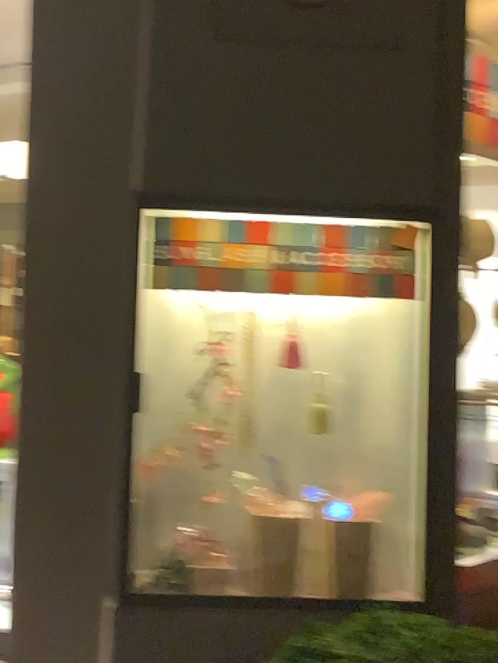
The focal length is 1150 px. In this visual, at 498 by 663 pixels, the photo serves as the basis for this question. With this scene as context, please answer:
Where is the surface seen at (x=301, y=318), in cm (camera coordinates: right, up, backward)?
(13, 3, -292)

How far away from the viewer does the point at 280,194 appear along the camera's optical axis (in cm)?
280

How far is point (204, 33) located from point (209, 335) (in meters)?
0.75

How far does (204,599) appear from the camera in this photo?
2782 millimetres

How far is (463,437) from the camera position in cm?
324

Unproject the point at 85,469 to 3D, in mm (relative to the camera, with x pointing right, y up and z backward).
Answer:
(-417, -353, -2947)

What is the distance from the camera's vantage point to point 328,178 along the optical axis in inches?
111

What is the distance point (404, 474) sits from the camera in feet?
9.78

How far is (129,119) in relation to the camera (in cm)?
289

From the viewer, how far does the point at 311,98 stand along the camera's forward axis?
9.23 feet

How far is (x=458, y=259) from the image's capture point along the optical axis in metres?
3.05

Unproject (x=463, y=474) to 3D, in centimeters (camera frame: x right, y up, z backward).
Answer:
(58, -39, -325)

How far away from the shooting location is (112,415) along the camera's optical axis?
2.89 m

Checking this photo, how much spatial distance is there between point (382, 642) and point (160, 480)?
2.25 ft
